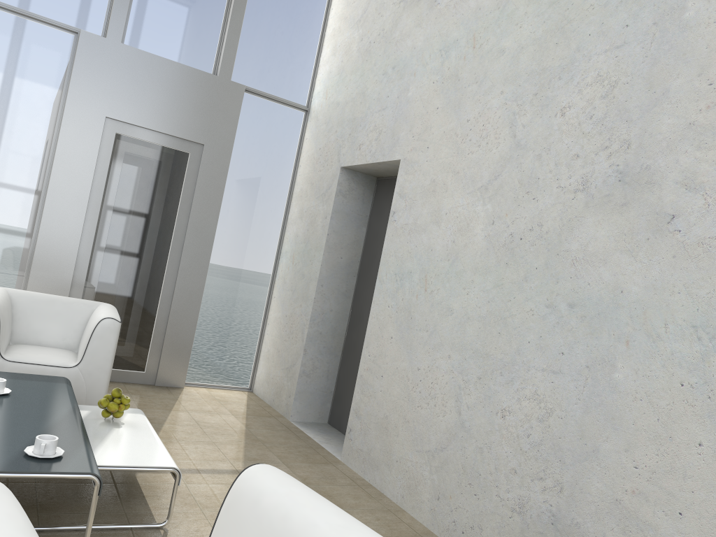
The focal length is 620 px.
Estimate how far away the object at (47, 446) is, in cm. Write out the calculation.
Edges: (33, 445), (57, 445)
Real size: about 8.5 cm
Apparent size = 57 - 33 = 24 px
Distance from the camera = focal length * real size / apparent size = 620 * 8.5 / 24 = 219.6 cm
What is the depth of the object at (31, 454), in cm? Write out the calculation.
Edges: (23, 451), (63, 453)
Real size: about 14.6 cm
Apparent size = sqrt((63 - 23)^2 + (453 - 451)^2) = 40 px
Distance from the camera = focal length * real size / apparent size = 620 * 14.6 / 40 = 226.3 cm
